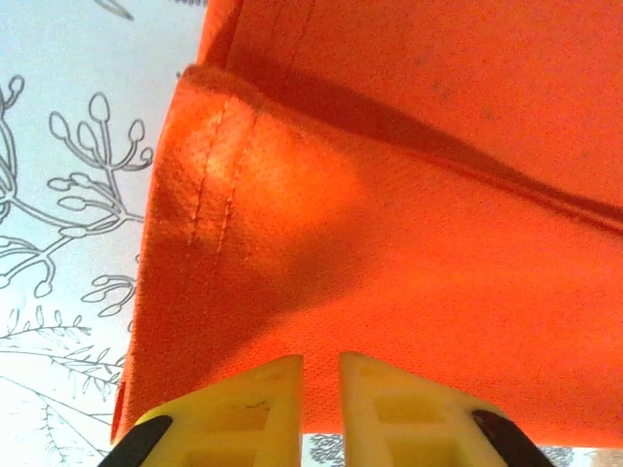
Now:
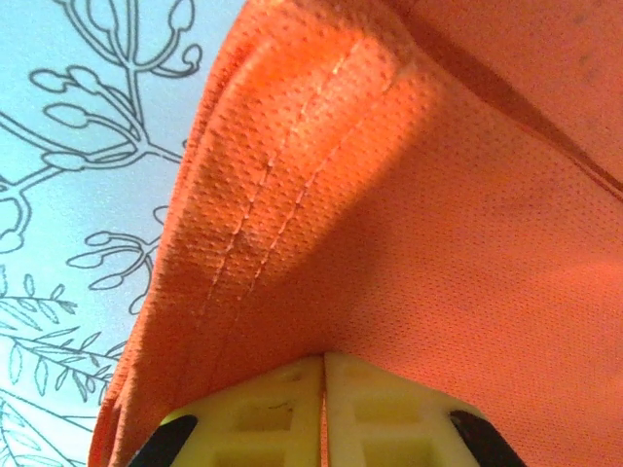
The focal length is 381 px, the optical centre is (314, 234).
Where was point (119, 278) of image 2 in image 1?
[118, 307]
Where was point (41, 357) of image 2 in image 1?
[70, 369]
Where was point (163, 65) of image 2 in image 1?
[128, 163]
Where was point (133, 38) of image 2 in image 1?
[108, 150]
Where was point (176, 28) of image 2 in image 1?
[134, 140]
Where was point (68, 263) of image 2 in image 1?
[82, 299]
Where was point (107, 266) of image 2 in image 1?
[109, 299]
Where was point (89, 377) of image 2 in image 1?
[105, 383]
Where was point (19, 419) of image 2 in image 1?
[60, 418]
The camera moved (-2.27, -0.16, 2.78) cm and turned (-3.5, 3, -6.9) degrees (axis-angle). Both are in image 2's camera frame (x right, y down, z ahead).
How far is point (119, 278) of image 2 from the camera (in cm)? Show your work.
Same point in image 1: (118, 307)
Lens distortion: small
With the camera's turn undone = (118, 307) rotated by (3.5, -3, 6.9) degrees = (88, 259)
Parallax in x = 88 - 119 = -31 px
Pixels from centre = 88 - 314 = -226 px
Depth = (focal length * move right - pixels from centre * move ahead) / parallax = (381 * (-2.27) - (-226) * 2.78) / (-31) = (-864.87 - (-628.28)) / (-31) = -236.59 / (-31) = 7.6 cm
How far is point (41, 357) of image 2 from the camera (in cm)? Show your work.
Same point in image 1: (70, 369)
Lens distortion: small
With the camera's turn undone = (70, 369) rotated by (3.5, -3, 6.9) degrees = (32, 316)
Parallax in y = 316 - 357 = -41 px
Pixels from centre = 316 - 234 = 82 px
Depth = (focal length * move down - pixels from centre * move ahead) / parallax = (381 * (-0.16) - 82 * 2.78) / (-41) = (-60.96 - 227.96) / (-41) = -288.92 / (-41) = 7.0 cm
